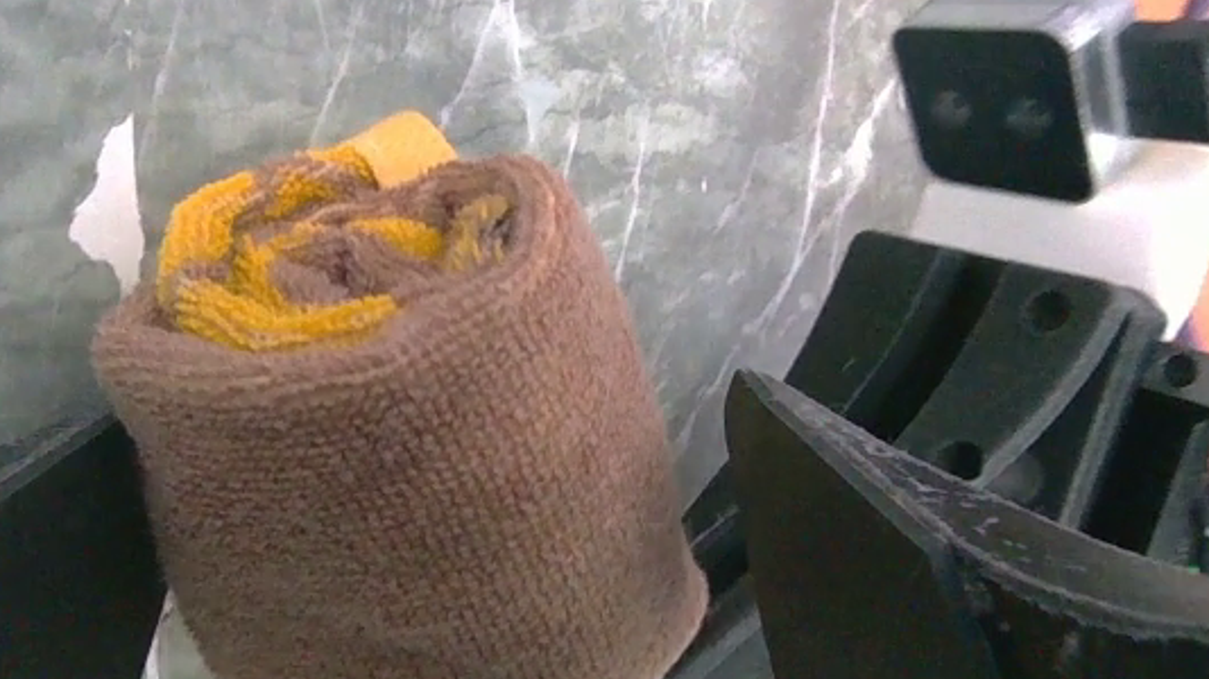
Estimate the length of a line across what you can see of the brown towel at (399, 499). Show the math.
Real size ~ 6.2 cm
Endpoints: (168, 578), (657, 413)
Apparent size = sqrt((657 - 168)**2 + (578 - 413)**2) = 516 px
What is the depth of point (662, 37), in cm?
22.9
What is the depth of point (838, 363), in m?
0.195
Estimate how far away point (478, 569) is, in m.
0.107
